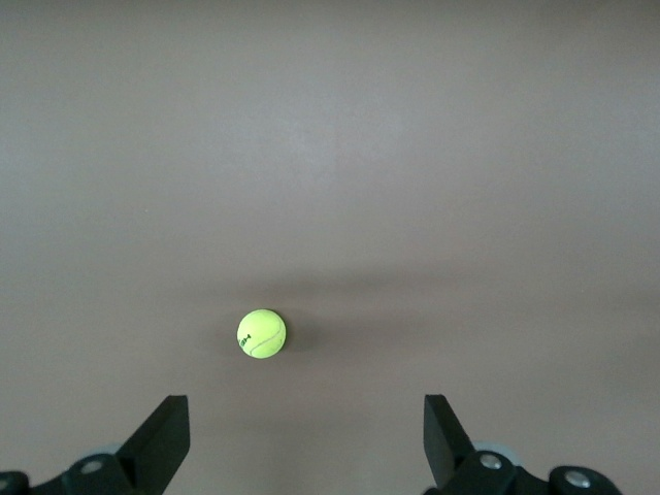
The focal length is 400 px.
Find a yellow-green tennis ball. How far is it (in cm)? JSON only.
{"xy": [262, 330], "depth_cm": 53.6}
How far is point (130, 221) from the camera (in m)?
0.57
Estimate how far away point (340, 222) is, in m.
0.57
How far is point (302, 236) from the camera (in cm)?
57.3
